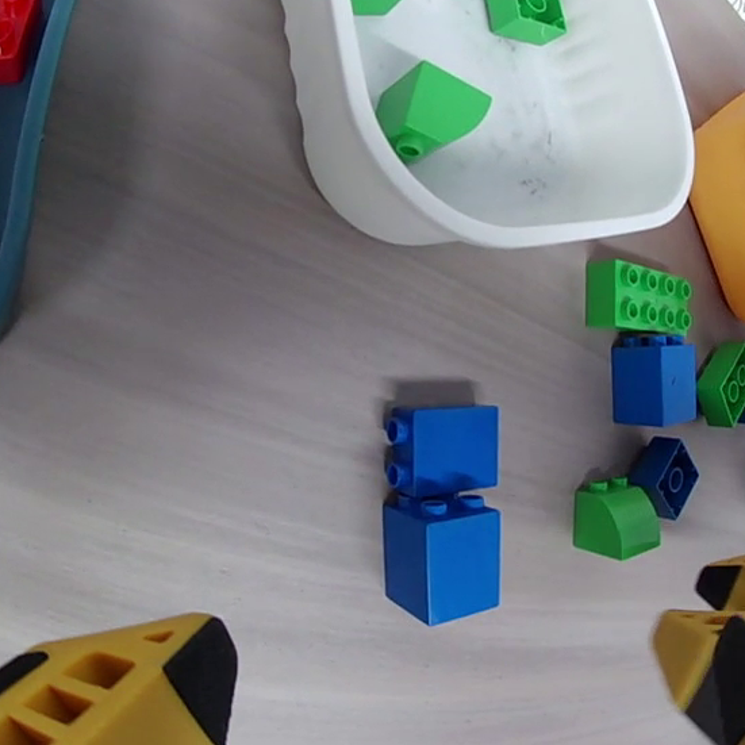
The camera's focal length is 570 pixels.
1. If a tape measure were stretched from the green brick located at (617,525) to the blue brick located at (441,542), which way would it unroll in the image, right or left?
left
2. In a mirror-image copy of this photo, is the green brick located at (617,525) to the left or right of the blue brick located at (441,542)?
left
